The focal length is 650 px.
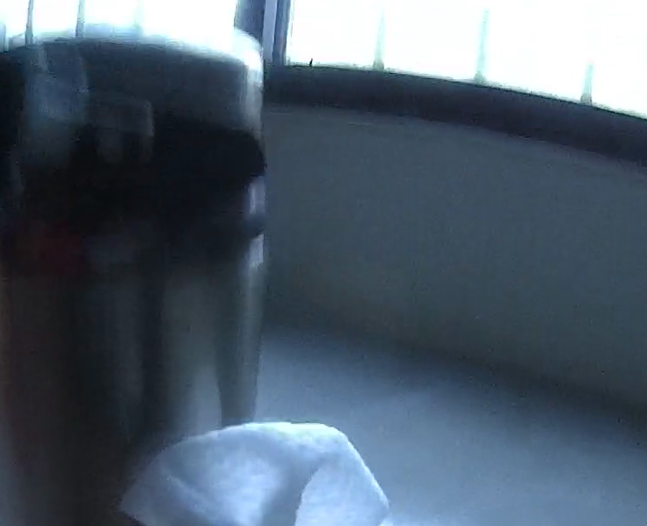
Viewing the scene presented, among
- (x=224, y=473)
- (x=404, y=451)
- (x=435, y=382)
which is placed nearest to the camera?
(x=224, y=473)

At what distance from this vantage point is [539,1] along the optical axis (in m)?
0.893

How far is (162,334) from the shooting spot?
0.129m

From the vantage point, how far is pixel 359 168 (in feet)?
2.770

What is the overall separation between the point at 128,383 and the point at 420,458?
1.331ft

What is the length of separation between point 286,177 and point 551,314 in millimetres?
394

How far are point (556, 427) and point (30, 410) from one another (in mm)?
553

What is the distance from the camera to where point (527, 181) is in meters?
0.743

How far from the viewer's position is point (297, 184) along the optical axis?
89.3 centimetres

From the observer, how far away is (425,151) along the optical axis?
796 millimetres

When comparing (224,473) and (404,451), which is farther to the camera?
(404,451)

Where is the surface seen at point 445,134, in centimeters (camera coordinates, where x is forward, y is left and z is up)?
(78.8, -14.8, 16.1)

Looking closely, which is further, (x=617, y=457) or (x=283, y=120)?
(x=283, y=120)

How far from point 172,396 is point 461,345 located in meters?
0.693

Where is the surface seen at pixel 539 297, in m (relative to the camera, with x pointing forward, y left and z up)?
(0.744, -0.252, -0.032)

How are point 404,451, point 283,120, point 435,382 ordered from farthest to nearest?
point 283,120
point 435,382
point 404,451

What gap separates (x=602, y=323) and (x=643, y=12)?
47.3 centimetres

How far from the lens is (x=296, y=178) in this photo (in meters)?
0.893

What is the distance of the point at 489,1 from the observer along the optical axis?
0.925m

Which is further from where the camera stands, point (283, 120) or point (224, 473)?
point (283, 120)

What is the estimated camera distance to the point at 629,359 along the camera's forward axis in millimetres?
702

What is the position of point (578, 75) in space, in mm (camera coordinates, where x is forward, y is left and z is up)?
(882, -366, 288)

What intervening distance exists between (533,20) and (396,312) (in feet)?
1.610
